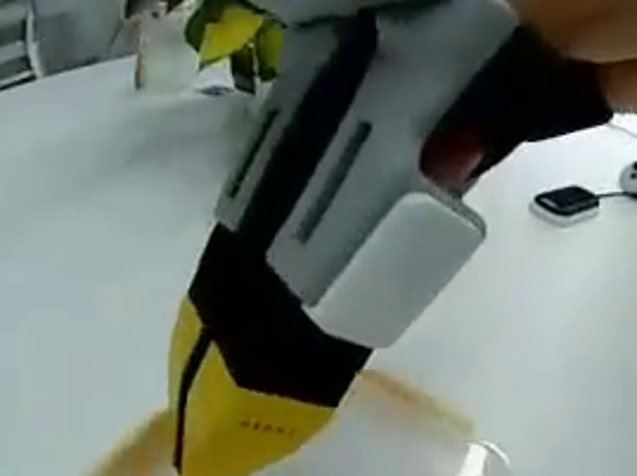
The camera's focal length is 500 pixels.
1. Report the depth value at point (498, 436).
About 0.249 metres from the camera.
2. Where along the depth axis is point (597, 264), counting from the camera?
It's 0.435 metres away.
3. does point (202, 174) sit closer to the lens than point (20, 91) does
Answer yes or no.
Yes.
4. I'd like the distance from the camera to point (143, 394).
Roughly 0.251 metres.
